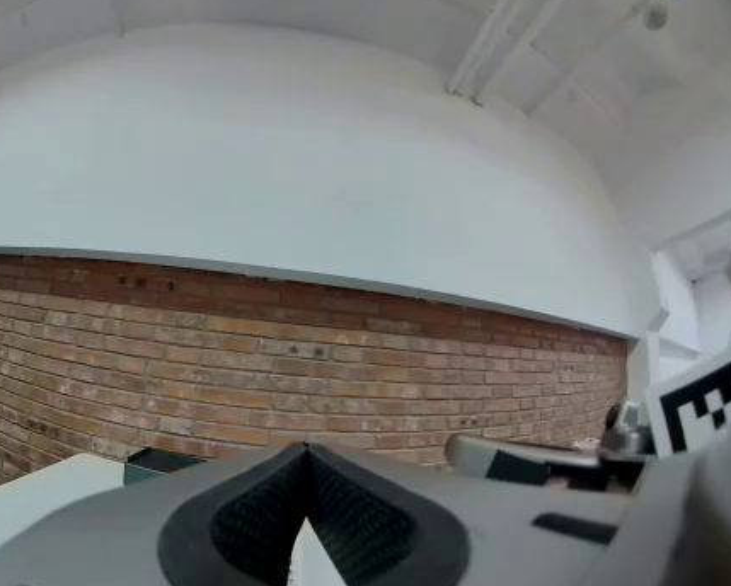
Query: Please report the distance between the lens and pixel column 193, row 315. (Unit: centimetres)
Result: 71.7 centimetres
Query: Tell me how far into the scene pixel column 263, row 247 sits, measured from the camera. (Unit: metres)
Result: 0.730 metres
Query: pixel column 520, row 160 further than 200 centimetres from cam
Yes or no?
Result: no
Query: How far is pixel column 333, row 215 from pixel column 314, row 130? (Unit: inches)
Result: 16.6 inches
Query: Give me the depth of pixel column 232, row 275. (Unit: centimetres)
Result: 80.6 centimetres
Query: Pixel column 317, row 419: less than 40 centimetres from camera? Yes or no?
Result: no
